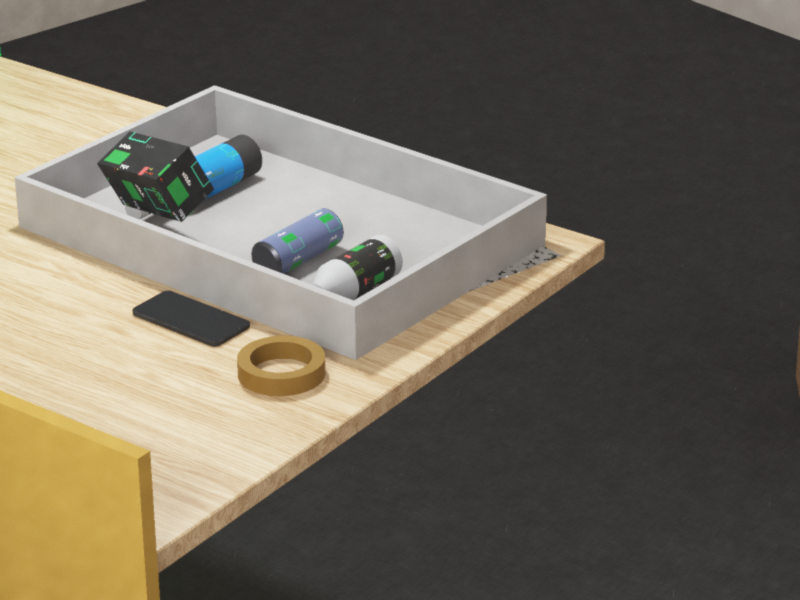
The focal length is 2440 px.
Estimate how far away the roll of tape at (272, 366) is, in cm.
294.5
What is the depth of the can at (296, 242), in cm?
321.1
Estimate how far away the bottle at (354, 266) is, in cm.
317.8
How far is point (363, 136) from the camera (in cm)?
341.7
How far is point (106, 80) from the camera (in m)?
6.186
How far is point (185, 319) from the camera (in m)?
3.087
